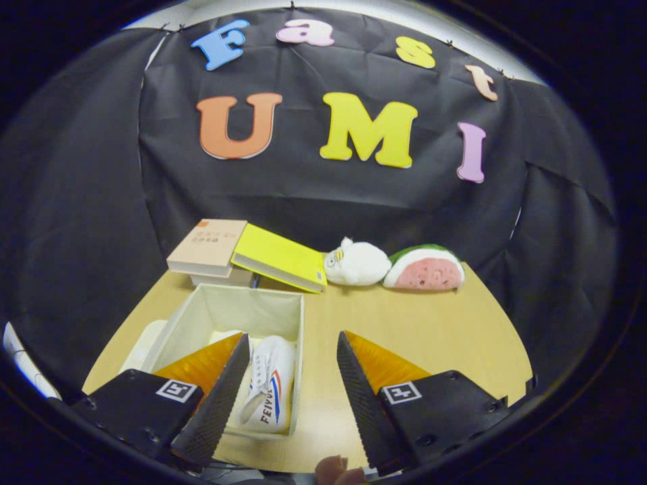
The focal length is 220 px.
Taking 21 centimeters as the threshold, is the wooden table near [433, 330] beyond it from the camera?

Yep

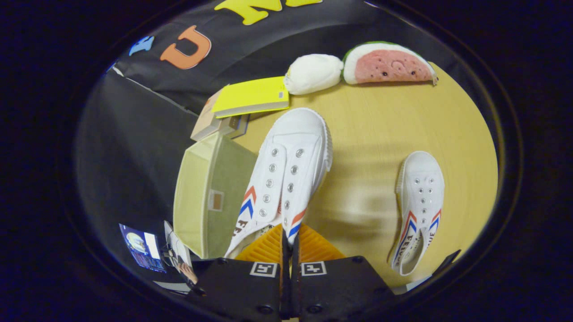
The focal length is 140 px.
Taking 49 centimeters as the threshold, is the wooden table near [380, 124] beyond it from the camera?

Nope

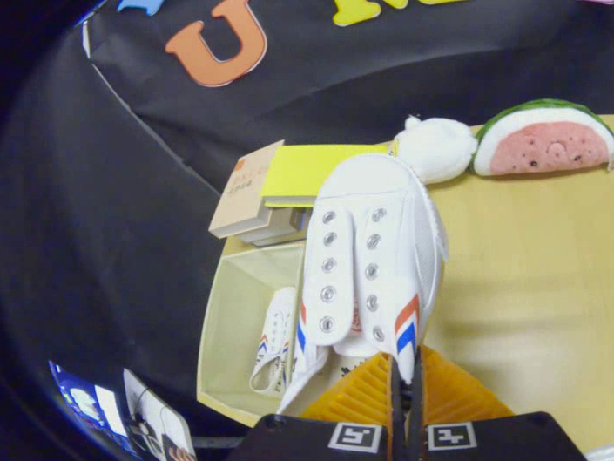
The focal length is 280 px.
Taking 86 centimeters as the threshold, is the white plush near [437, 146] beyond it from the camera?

Nope

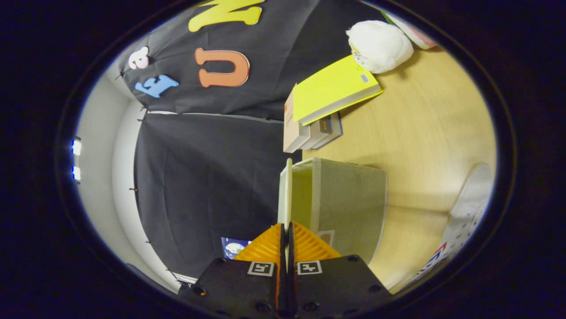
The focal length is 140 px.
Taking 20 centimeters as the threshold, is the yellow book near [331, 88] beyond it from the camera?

Yep

